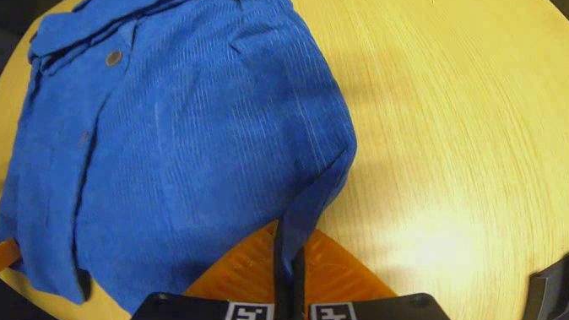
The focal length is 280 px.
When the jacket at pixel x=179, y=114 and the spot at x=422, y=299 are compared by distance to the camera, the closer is the spot at x=422, y=299.
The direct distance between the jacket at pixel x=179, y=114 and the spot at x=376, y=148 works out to 16.0 cm.
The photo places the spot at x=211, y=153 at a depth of 19.7 cm.
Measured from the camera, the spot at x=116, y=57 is 25.2 cm away.
